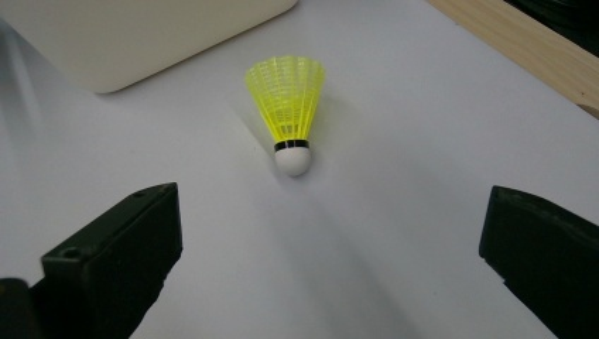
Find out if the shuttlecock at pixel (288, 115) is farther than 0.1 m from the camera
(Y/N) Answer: Y
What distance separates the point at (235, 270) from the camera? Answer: ~21.0 cm
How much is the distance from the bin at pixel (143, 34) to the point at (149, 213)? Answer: ~24.4 cm
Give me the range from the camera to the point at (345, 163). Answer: ~24.3 cm
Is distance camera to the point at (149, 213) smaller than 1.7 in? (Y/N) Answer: N
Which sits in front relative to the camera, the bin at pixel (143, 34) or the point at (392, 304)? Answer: The point at (392, 304)
